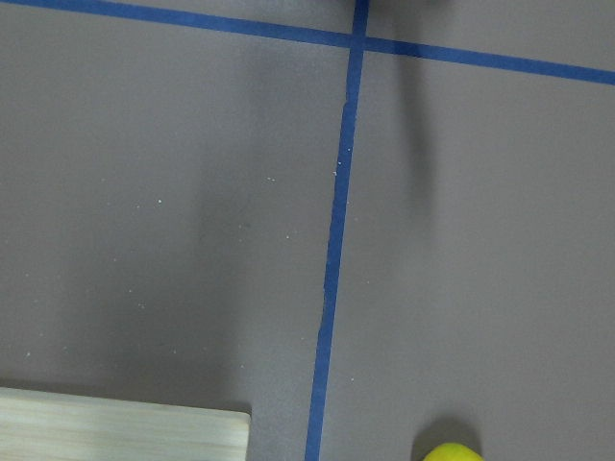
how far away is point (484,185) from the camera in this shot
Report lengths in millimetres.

Approx. 319mm.

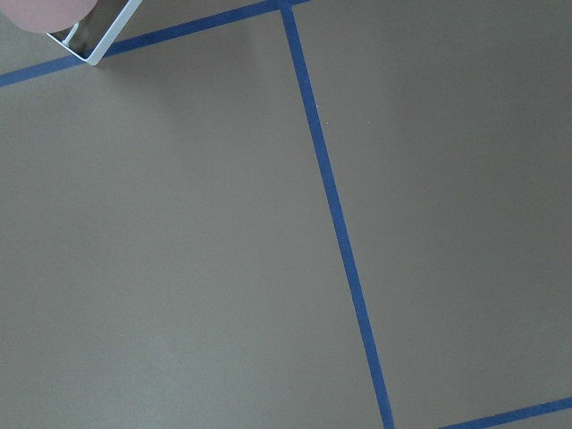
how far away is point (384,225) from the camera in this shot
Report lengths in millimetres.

Approx. 362mm.

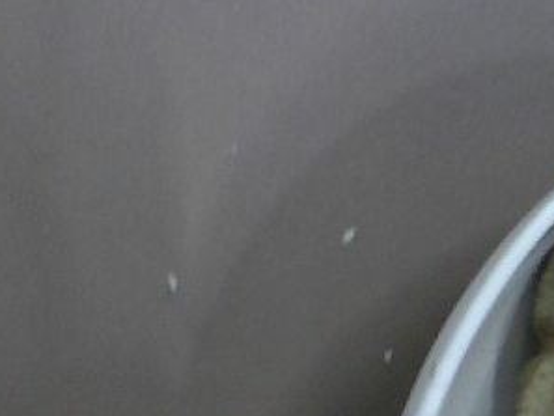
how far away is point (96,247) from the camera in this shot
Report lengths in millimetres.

Approx. 166mm.

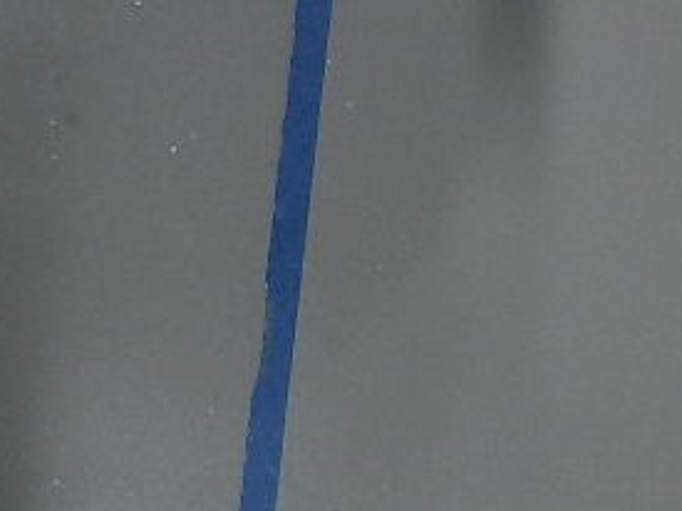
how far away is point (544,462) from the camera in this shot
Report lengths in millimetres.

Approx. 333mm.

